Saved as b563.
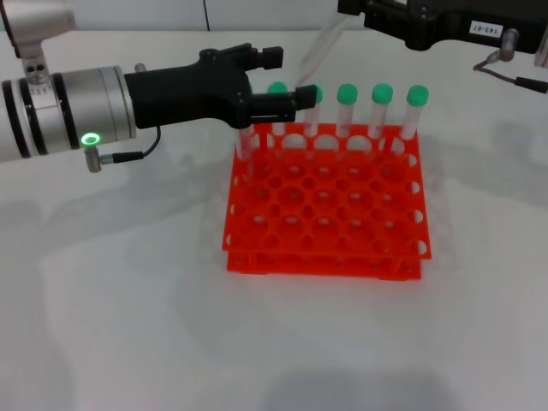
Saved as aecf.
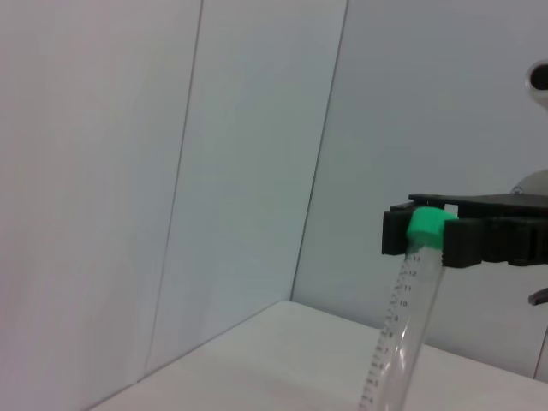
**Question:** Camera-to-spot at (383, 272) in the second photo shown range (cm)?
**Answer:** 82.4 cm

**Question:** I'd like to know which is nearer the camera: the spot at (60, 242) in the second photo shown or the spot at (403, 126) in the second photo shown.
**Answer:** the spot at (60, 242) in the second photo shown

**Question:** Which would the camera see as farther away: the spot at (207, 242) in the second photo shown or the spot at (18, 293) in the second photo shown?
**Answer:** the spot at (207, 242) in the second photo shown

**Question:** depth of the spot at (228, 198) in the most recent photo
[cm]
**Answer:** 61.3 cm

